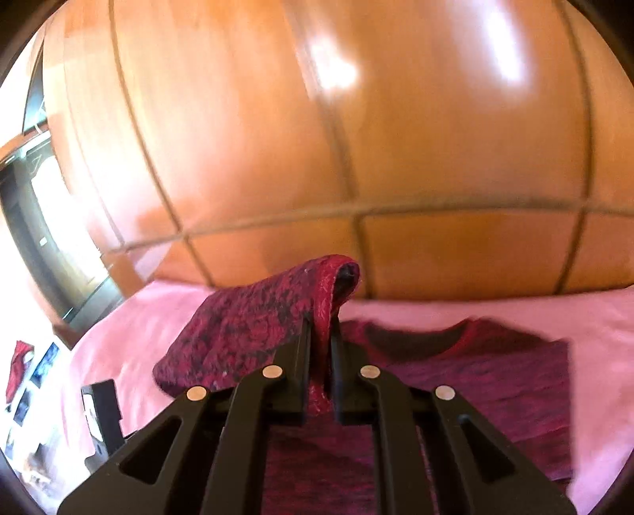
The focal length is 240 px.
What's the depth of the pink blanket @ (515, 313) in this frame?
27.9 cm from the camera.
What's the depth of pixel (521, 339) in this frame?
20.4 cm from the camera.
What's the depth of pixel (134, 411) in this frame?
27.6 cm from the camera.
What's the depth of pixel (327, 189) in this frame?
35.6 cm from the camera.
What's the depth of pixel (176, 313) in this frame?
50.0 cm from the camera.
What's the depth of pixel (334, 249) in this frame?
41.6 cm from the camera.
